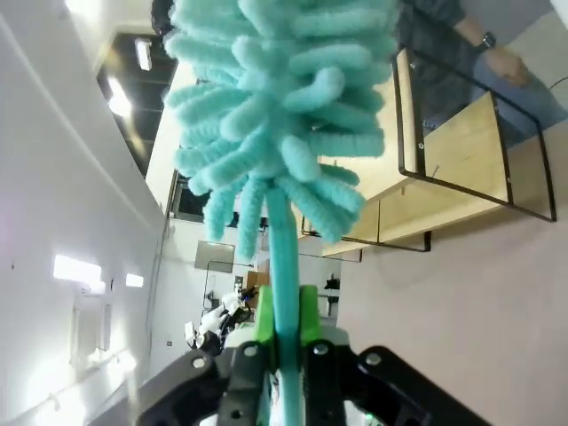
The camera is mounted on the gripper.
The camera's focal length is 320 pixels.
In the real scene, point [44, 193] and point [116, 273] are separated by 1.99 m, point to point.
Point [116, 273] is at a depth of 3.50 m.
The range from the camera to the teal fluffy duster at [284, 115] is 0.11 m.
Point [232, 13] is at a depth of 0.11 m.
